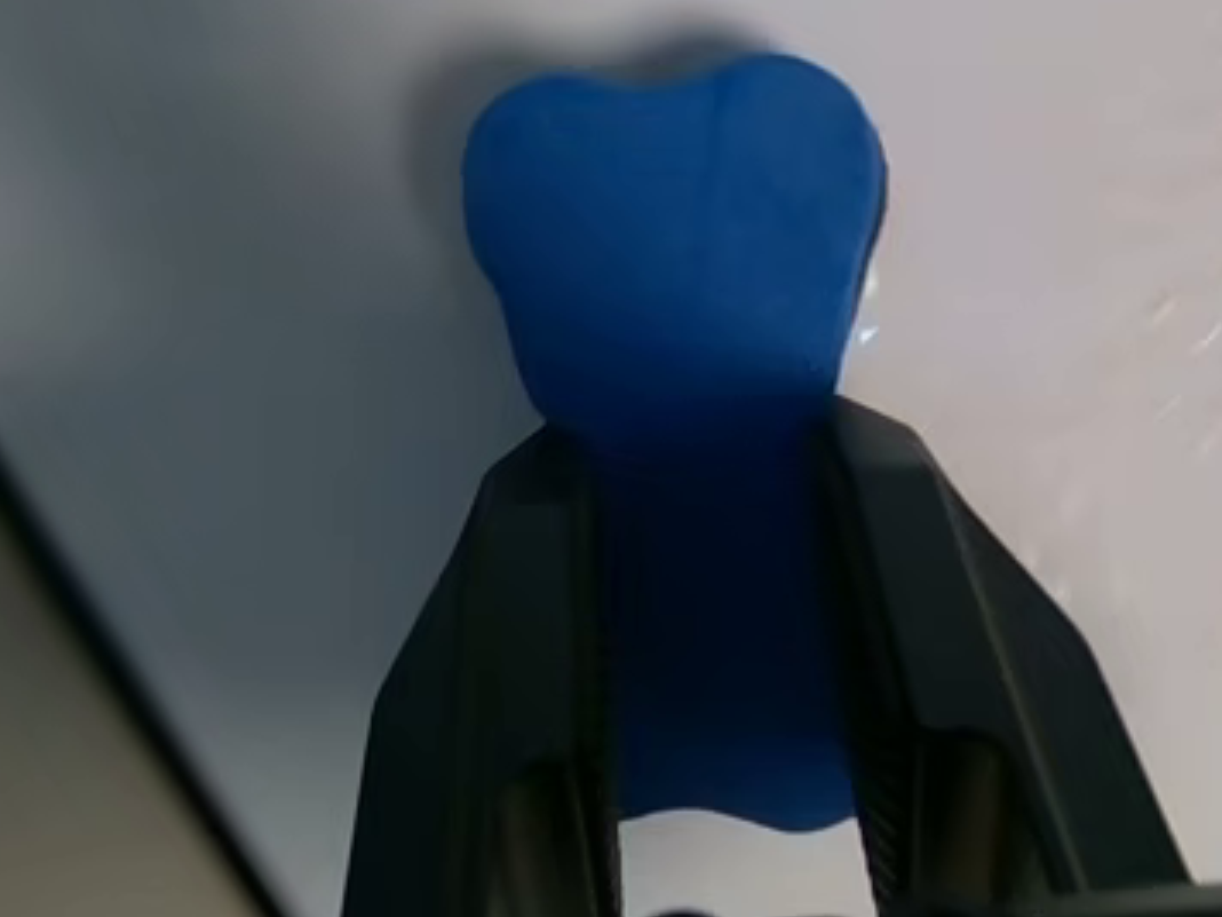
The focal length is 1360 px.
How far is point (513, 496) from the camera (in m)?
0.116
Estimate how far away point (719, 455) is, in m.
0.129
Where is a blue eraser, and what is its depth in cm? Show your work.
Pixel: (671, 238)
Endpoints: (674, 84), (674, 808)
Apparent size = 808 - 84 = 724 px
Real size ≈ 7.4 cm
Depth = focal length * real size / apparent size = 1360 * 7.4 / 724 = 13.9 cm
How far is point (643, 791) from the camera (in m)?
0.139
